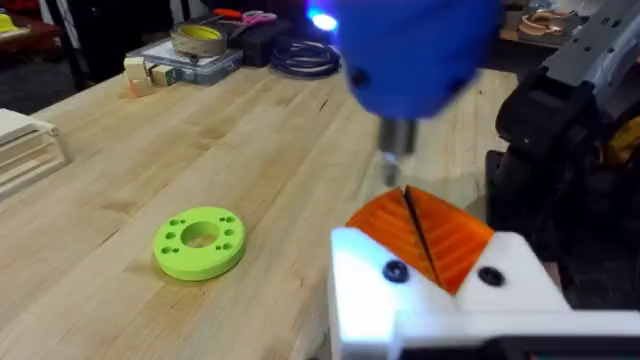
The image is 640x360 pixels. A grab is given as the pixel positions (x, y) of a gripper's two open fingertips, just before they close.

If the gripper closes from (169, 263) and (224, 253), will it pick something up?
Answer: No

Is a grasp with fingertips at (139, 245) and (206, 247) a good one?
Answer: Yes

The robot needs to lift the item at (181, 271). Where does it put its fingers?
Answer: [[149, 253], [200, 243]]

